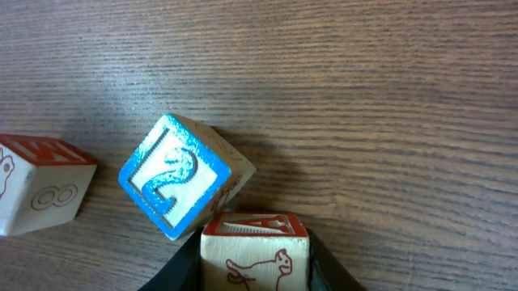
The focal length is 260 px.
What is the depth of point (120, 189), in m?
0.120
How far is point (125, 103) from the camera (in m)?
0.122
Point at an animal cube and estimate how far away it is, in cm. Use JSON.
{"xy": [47, 170], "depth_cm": 9.9}
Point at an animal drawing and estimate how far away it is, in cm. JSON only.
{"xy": [244, 275], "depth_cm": 7.1}
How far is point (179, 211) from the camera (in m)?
0.080
